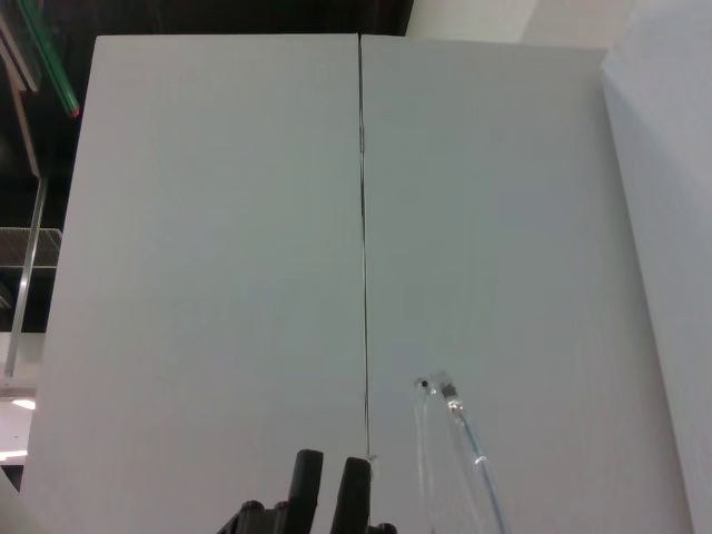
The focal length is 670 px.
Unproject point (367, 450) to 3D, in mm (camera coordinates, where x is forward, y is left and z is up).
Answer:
(784, -5, -211)

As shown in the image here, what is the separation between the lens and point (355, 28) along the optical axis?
3.43m

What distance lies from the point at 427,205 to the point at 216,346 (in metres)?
0.34

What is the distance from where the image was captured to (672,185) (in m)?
0.85

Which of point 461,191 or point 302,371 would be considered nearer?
point 302,371

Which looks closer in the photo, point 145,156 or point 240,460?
point 240,460

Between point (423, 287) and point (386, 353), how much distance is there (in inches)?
4.09

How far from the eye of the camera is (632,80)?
967mm

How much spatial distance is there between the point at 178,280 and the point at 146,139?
0.709 ft

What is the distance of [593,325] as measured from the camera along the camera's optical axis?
2.904ft

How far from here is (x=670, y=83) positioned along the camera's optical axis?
0.87m

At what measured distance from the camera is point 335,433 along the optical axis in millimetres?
788

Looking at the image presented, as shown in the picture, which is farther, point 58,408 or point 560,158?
point 560,158

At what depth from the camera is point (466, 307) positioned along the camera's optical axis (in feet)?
2.87

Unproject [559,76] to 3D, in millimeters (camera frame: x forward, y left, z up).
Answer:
(1053, -303, 299)

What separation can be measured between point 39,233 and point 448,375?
4767 mm

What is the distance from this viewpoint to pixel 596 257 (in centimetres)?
92.7

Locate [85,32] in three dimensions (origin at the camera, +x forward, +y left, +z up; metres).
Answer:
(3.668, 1.500, 1.272)

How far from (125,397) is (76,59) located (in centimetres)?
359.3

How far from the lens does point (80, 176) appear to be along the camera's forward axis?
0.89 m

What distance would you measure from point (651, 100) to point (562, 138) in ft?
0.44
